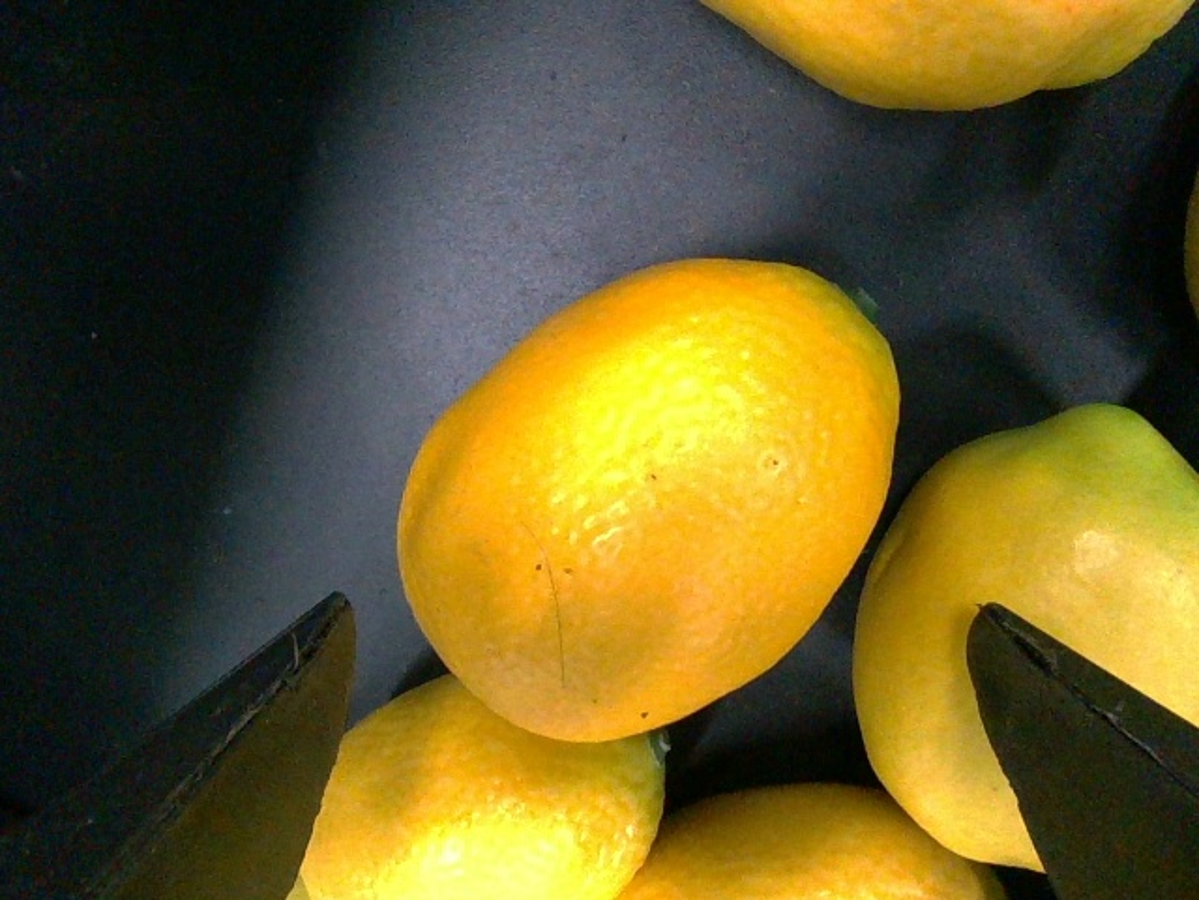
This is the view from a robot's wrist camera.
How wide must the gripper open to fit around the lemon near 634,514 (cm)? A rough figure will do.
8 centimeters
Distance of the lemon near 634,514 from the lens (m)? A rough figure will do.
0.09 meters
